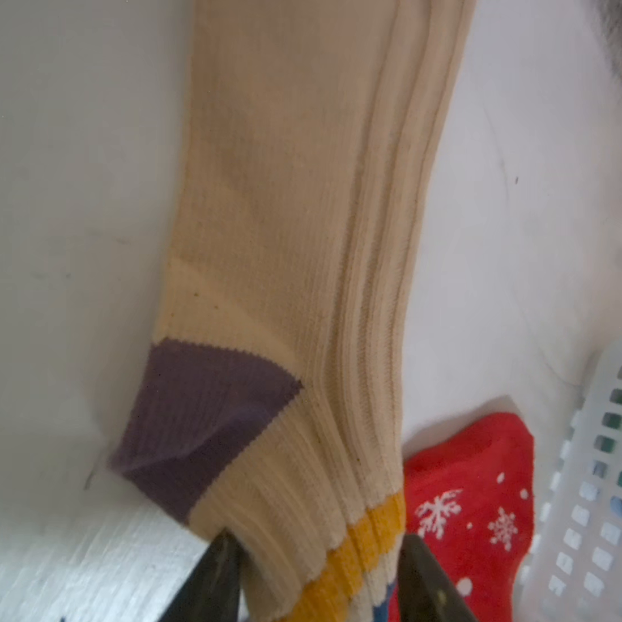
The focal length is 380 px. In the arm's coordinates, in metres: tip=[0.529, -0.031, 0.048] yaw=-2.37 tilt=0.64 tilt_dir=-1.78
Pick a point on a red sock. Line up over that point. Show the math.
Red sock: at (469, 477)
Going straight down, the gripper lands at: (317, 551)
Offset right in the image ≈ 0.078 m
Offset up in the image ≈ -0.009 m, after correcting for the viewing angle (in raw pixels, the point is above the landing spot)
Image right, in the arm's axes = (cos(yaw), sin(yaw)) = (cos(-2.37), sin(-2.37)) = (-0.717, -0.697)
Image up, in the arm's axes = (-sin(yaw), cos(yaw)) = (0.697, -0.717)
Move = offset right × image right + offset up × image up = 0.078 × (-0.717, -0.697) + (-0.009) × (0.697, -0.717) = (-0.062, -0.048) m
Goal = tip + move = (0.529, -0.031) + (-0.062, -0.048) = (0.467, -0.079) m
Distance to move = √((-0.062)² + (-0.048)²) = 0.078 m
Lined up to begin with (within 0.02 m)? 0.078 ≥ 0.02, so no
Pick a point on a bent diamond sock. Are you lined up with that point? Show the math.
Bent diamond sock: at (235, 402)
Going straight down, the gripper lands at: (317, 551)
Offset right in the image ≈ -0.015 m
Offset up in the image ≈ 0.034 m
Image right, in the arm's axes = (cos(yaw), sin(yaw)) = (cos(-2.37), sin(-2.37)) = (-0.717, -0.697)
Image up, in the arm's axes = (-sin(yaw), cos(yaw)) = (0.697, -0.717)
Move = offset right × image right + offset up × image up = -0.015 × (-0.717, -0.697) + 0.034 × (0.697, -0.717) = (0.034, -0.014) m
Goal = tip + move = (0.529, -0.031) + (0.034, -0.014) = (0.563, -0.045) m
Distance to move = √(0.034² + (-0.014)²) = 0.037 m
Lined up (within 0.02 m)? 0.037 ≥ 0.02, so no
